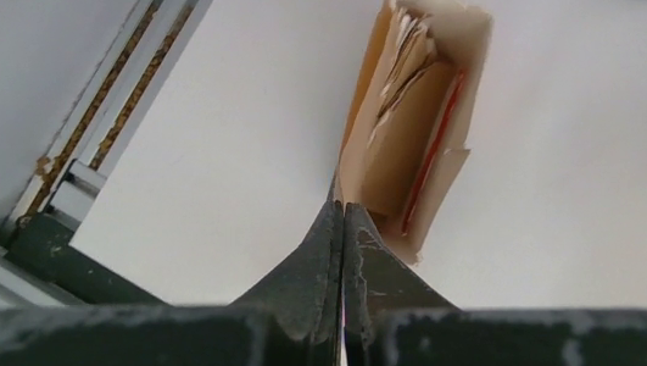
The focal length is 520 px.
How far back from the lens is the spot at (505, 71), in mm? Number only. 390
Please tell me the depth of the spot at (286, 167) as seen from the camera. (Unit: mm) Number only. 400
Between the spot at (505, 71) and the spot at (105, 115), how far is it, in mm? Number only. 320
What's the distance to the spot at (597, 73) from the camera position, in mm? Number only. 385
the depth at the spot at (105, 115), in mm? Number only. 431
